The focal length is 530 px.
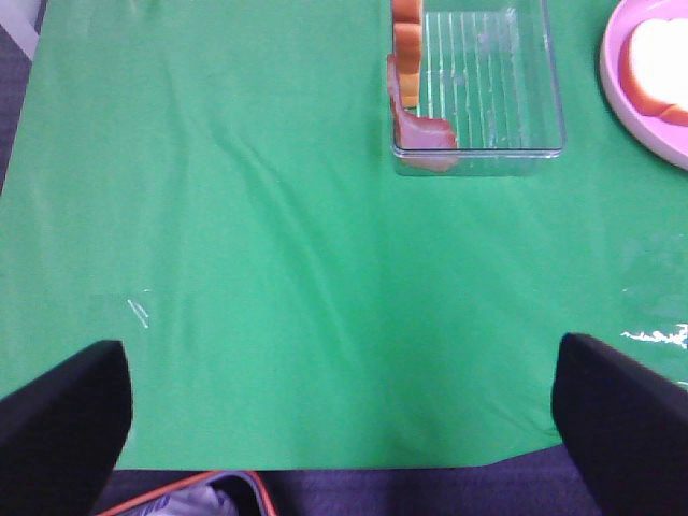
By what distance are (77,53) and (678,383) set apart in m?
0.571

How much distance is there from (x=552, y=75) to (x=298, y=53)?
223mm

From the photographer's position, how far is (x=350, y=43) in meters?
0.497

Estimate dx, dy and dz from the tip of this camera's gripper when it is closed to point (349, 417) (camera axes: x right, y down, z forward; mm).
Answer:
(6, 100, 263)

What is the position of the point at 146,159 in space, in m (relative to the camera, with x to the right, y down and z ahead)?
(-0.167, -0.064, 0.456)

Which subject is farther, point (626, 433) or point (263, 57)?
point (263, 57)

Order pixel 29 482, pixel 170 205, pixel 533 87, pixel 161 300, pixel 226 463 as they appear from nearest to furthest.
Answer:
pixel 29 482 < pixel 226 463 < pixel 161 300 < pixel 170 205 < pixel 533 87

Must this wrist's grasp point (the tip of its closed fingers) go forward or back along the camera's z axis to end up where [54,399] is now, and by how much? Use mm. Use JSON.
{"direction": "back", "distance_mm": 30}

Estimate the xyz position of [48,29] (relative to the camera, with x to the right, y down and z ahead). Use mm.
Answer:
(-274, -192, 501)

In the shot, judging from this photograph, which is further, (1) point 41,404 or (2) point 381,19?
(2) point 381,19

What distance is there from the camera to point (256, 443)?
37.7 centimetres

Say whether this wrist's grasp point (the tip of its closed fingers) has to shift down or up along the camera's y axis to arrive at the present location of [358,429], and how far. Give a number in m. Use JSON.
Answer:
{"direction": "down", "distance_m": 0.108}

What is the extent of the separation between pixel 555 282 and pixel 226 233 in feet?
0.870

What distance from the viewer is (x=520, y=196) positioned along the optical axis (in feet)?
1.460

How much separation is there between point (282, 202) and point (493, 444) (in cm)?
24.4

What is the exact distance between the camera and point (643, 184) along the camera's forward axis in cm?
44.8

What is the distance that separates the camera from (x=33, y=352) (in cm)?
39.9

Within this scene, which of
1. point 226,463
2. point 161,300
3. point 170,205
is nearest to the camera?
point 226,463

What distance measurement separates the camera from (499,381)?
39.3 centimetres

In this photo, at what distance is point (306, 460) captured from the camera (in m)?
0.373

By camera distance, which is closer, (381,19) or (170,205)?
(170,205)

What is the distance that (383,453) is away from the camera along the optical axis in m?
0.375

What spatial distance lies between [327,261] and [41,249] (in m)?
0.228

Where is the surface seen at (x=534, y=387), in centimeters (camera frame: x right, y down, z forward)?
(14.1, 11.2, 39.1)

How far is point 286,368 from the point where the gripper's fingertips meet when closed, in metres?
0.286

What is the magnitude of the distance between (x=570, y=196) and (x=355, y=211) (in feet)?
0.590

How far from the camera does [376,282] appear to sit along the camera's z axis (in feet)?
1.374
